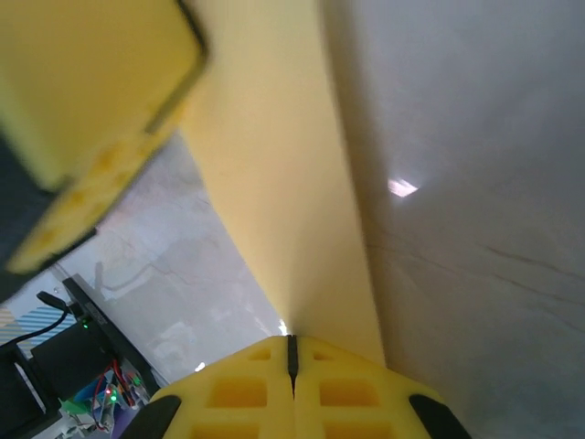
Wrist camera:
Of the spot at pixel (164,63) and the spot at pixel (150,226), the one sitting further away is the spot at pixel (150,226).
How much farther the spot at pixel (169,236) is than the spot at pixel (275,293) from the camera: 0.042 meters.
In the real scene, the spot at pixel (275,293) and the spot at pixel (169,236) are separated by 0.062 meters, point to point.
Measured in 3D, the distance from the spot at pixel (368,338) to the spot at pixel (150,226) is 0.106 meters.
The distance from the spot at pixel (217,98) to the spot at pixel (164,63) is 0.013 meters.
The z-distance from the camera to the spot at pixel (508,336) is 0.056 meters.
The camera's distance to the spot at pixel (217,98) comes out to 0.078 meters.
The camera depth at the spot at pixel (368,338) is 0.080 meters.
